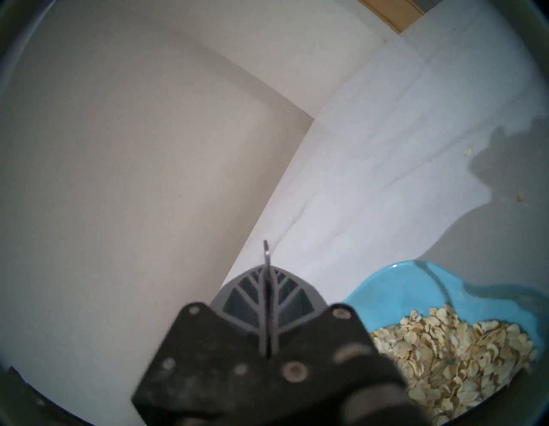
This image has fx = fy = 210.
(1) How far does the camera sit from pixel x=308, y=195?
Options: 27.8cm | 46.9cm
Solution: 46.9cm
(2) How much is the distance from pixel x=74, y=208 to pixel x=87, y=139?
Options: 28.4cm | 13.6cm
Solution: 28.4cm
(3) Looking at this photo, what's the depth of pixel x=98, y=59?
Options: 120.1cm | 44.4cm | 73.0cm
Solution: 73.0cm
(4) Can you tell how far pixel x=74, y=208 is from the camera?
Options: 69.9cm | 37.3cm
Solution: 69.9cm
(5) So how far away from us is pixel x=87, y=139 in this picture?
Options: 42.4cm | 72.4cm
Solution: 72.4cm
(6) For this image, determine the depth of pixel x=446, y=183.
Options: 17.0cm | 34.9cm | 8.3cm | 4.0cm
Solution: 17.0cm
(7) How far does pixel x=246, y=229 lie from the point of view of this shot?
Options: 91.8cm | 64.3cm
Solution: 91.8cm
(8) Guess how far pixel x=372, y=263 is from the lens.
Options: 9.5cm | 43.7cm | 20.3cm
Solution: 20.3cm
